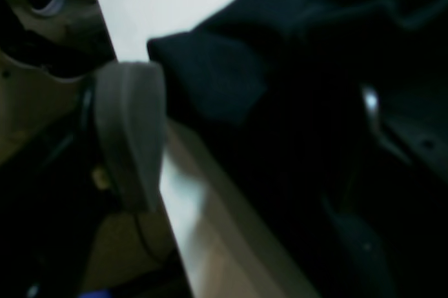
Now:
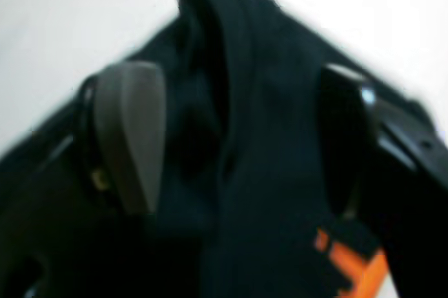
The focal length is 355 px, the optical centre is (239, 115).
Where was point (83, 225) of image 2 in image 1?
on the gripper
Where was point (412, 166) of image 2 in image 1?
on the gripper
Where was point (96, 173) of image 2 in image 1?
on the gripper
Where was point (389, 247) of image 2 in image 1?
on the gripper
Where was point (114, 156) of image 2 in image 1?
on the gripper
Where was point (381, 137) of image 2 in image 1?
on the gripper
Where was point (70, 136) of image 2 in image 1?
on the gripper
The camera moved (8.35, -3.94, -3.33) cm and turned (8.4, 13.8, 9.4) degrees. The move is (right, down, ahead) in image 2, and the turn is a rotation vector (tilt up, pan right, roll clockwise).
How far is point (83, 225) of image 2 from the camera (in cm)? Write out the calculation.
In image 1: it moves with the camera, so can't triangulate
Depth ≈ 8.3 cm
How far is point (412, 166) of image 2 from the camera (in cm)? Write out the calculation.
In image 1: it moves with the camera, so can't triangulate
Depth ≈ 7.0 cm
